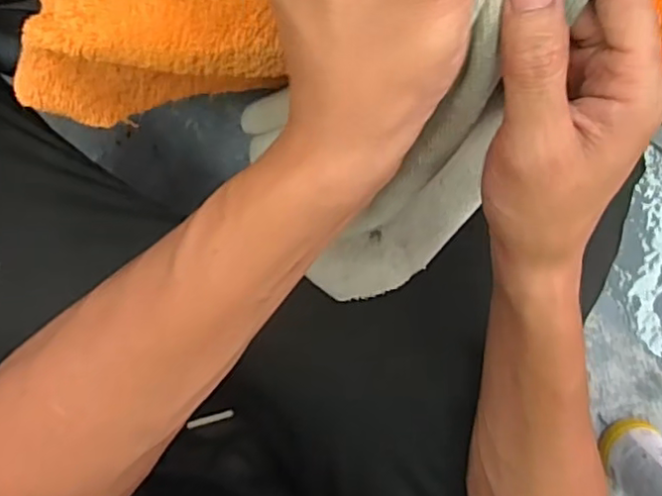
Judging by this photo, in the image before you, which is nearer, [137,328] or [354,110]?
[354,110]

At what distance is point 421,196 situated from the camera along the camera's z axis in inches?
15.54

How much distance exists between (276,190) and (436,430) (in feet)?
0.793

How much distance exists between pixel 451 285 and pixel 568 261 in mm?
134

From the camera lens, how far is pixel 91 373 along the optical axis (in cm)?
27.4

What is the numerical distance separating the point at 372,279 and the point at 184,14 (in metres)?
0.197

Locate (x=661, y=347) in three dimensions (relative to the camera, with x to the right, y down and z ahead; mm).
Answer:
(411, 124, 721)

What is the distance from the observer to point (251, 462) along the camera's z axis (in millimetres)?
477

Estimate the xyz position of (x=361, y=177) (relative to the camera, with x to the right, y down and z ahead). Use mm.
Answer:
(12, -25, 217)

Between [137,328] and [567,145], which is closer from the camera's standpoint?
[567,145]

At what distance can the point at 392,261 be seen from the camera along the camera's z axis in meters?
0.400

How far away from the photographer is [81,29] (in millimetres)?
290

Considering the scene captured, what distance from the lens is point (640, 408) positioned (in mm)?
733

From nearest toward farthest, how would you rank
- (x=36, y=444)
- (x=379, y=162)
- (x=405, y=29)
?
1. (x=405, y=29)
2. (x=379, y=162)
3. (x=36, y=444)

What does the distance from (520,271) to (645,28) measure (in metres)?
0.115

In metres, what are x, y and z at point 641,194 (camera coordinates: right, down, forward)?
(0.374, -0.064, 0.693)

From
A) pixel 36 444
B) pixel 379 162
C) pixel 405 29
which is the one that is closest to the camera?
pixel 405 29

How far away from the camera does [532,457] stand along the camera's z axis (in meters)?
0.339

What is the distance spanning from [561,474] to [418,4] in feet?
0.918

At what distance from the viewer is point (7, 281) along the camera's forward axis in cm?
43.7

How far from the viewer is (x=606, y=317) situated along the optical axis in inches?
28.60

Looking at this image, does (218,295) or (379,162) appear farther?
(218,295)

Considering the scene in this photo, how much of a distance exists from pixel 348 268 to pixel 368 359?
2.45 inches
